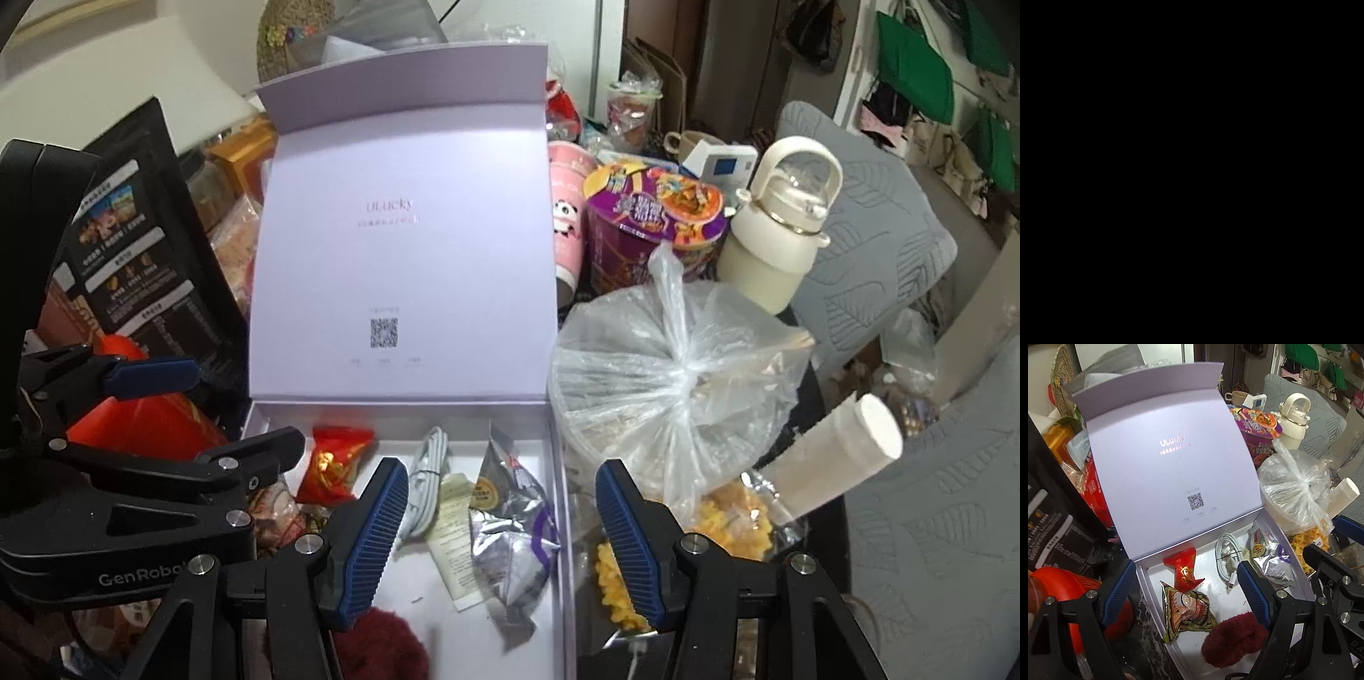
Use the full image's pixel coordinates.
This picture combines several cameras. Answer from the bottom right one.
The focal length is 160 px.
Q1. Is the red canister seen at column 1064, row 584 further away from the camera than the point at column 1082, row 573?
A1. no

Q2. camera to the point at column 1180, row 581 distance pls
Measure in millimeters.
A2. 209 mm

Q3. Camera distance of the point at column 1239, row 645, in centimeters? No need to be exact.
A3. 15 cm

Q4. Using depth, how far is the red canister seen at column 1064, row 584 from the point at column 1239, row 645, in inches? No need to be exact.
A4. 9 in

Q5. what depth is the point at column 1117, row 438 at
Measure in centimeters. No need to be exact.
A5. 18 cm

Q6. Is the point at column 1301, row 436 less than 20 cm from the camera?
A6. no

